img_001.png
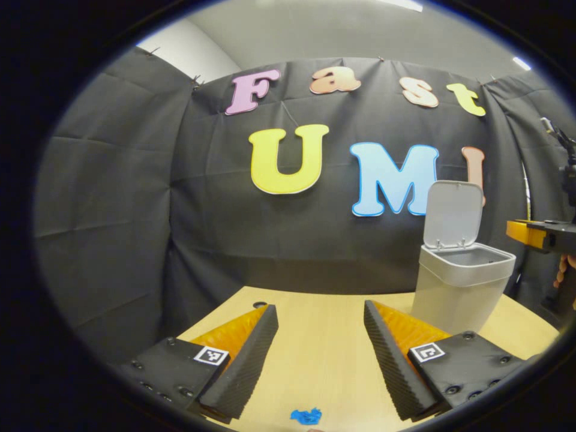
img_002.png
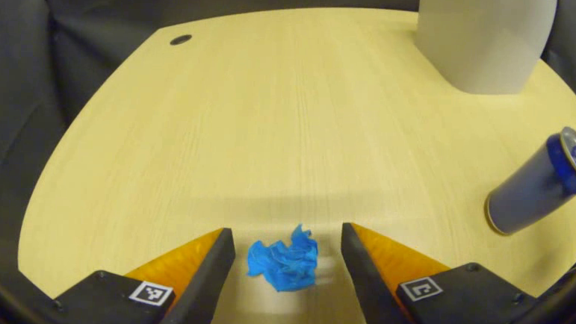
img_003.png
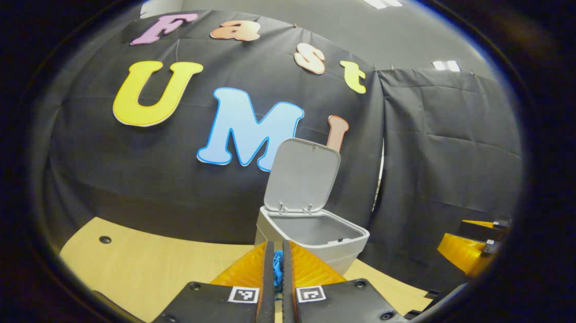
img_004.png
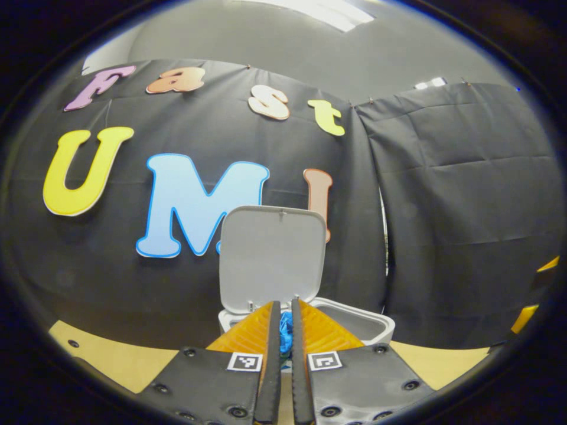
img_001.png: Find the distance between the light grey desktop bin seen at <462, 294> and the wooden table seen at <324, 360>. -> Best guess: 0.369 m.
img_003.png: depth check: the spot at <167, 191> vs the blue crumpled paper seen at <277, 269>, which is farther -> The spot at <167, 191> is farther.
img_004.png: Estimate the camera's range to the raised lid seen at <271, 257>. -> 0.307 m from the camera.
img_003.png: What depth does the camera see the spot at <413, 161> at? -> About 0.833 m.
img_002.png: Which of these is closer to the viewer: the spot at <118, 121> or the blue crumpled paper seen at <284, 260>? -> The blue crumpled paper seen at <284, 260>, it seems.
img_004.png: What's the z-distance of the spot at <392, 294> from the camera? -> It's about 0.761 m away.
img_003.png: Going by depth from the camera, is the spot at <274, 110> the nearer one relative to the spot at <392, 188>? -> Yes
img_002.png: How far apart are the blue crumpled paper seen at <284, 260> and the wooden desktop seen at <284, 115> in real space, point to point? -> Looks like 0.176 m.
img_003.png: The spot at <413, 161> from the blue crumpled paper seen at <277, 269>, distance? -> Estimated: 1.094 m.
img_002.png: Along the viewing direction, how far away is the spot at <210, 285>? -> The depth is 0.104 m.
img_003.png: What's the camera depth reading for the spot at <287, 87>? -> Around 0.702 m.
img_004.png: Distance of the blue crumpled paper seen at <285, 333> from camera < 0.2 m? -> Yes
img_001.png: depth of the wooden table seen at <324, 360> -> Its depth is about 0.344 m.
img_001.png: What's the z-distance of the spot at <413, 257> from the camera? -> 0.617 m or so.
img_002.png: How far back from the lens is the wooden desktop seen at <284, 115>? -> Maybe 0.267 m.
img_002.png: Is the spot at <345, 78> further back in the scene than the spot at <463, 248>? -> Yes
